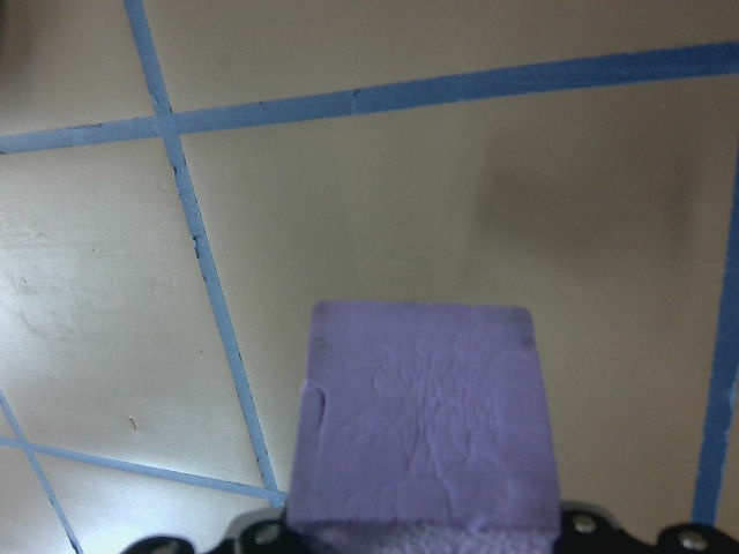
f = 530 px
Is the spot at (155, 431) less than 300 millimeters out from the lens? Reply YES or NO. NO.
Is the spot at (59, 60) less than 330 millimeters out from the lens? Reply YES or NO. YES.
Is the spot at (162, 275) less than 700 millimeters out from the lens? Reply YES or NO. YES.
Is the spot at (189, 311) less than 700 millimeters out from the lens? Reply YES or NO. YES.
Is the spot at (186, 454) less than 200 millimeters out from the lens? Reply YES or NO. NO.
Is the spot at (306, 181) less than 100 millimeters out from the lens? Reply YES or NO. NO.
